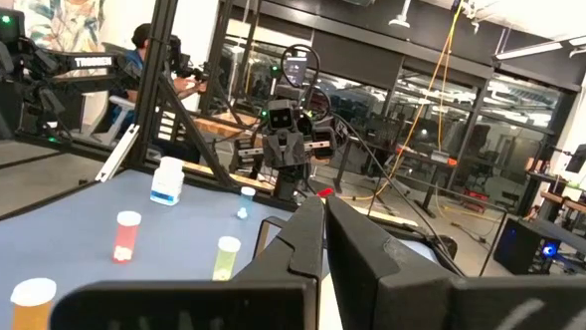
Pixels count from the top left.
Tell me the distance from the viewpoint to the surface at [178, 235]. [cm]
About 44.6 cm from the camera.

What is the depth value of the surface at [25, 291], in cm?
24.8 cm or so.

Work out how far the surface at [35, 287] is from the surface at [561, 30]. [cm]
The distance is about 161.7 cm.

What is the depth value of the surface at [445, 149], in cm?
About 145.1 cm from the camera.

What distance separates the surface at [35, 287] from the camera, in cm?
The camera is 25.4 cm from the surface at [35, 287].

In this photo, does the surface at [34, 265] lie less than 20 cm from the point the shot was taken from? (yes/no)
no

